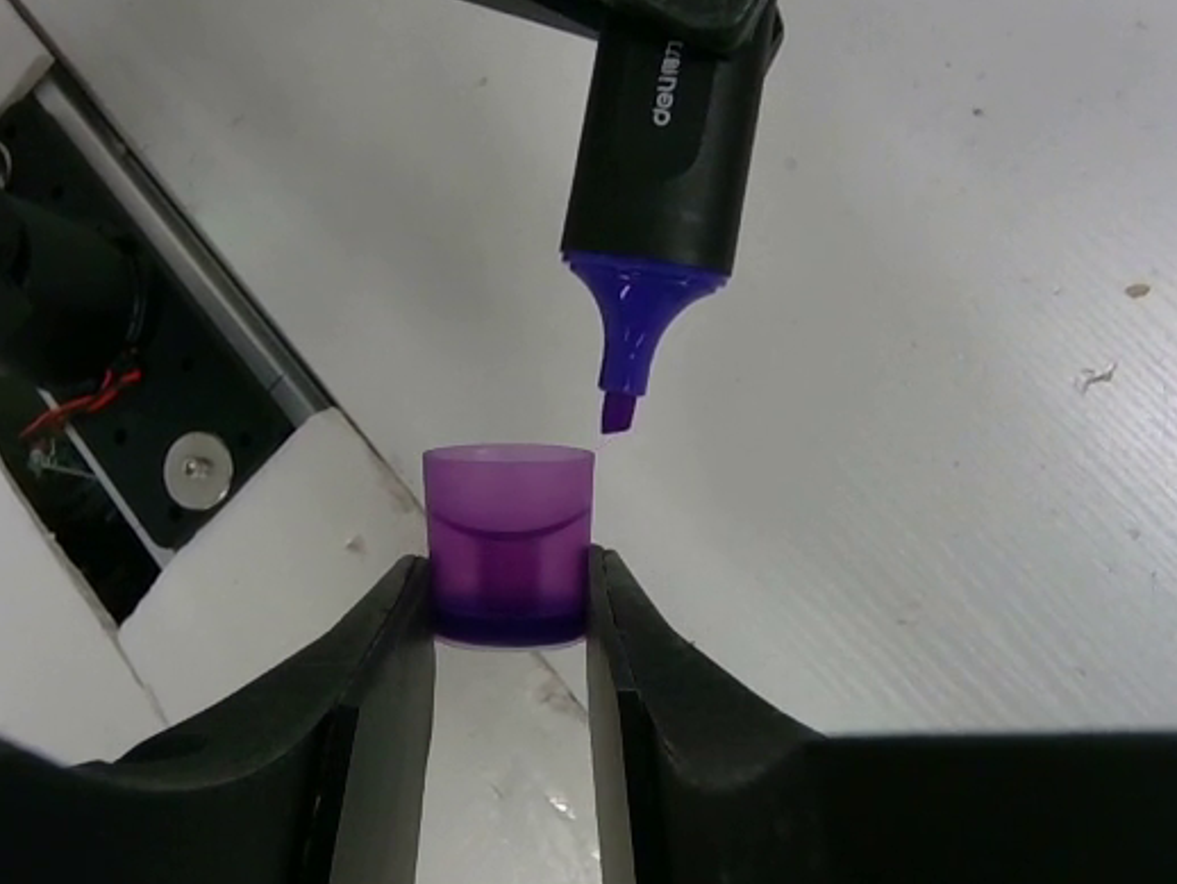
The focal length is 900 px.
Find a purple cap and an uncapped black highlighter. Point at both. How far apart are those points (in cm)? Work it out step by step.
Purple cap: pixel (507, 541), depth ≈ 13.8 cm
Uncapped black highlighter: pixel (666, 132), depth ≈ 13.5 cm
Offset in the image plane ≈ 6.6 cm
Depth offset = 13.8 − 13.5 = 0.3 cm
Distance = √(offset in the image plane² + depth offset²) = √(6.6² + 0.3²) = 6.6 cm
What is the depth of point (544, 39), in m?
0.314
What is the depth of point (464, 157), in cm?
32.0
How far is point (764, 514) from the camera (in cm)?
28.1
